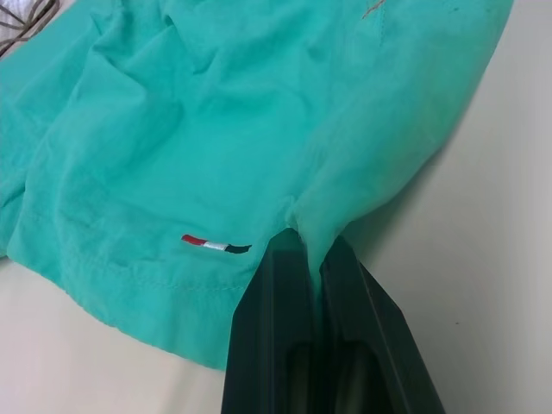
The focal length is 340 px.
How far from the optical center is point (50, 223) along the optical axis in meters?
0.166

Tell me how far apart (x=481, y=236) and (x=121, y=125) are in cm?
16.1

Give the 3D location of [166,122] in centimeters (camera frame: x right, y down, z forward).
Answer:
(-5.6, -4.5, 17.4)

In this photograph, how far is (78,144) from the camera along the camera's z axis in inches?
6.60

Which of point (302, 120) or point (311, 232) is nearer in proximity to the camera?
point (311, 232)

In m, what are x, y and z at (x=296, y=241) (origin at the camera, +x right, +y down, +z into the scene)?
(0.005, 0.007, 0.077)

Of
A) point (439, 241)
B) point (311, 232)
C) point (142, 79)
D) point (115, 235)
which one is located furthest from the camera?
point (142, 79)

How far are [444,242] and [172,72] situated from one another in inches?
6.30

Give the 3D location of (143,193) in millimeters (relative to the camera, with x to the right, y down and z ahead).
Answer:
(-61, -7, 157)

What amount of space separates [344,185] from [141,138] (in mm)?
118

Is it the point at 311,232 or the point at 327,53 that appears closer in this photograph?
the point at 311,232

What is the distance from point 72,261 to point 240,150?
0.086m

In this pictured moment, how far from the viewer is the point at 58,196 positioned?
0.541 feet

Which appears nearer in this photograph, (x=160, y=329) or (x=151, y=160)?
(x=160, y=329)

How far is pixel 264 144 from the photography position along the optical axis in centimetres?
14.8

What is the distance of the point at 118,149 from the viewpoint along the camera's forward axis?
0.165 metres

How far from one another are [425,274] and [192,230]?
85 mm

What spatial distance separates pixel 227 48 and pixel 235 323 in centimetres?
14.5

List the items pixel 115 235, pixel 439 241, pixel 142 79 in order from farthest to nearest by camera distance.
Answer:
pixel 142 79, pixel 115 235, pixel 439 241

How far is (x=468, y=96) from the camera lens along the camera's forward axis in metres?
0.116

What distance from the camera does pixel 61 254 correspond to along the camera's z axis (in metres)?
0.152

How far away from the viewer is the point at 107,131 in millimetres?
166

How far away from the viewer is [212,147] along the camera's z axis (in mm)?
159
